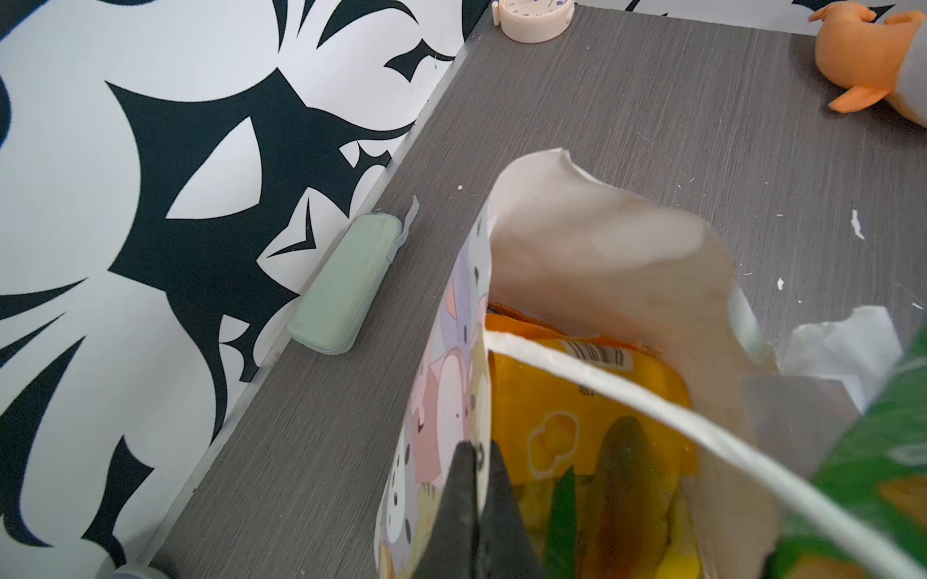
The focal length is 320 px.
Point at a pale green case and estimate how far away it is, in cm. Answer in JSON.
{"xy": [336, 302], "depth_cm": 37.4}
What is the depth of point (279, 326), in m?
0.433
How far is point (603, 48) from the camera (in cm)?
51.1
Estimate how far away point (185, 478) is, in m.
0.383
